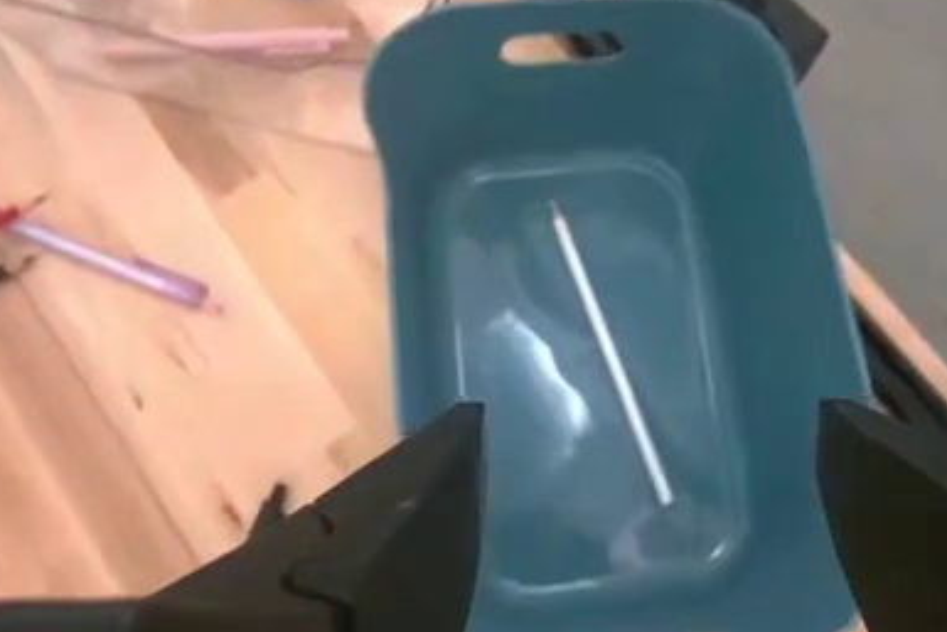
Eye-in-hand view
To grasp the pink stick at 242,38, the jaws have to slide left.
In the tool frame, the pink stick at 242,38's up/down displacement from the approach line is 32 millimeters up.
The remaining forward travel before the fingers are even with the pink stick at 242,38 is 390 millimeters.
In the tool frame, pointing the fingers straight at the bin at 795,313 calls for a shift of 88 millimeters right and 79 millimeters down.
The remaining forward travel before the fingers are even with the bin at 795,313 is 237 millimeters.
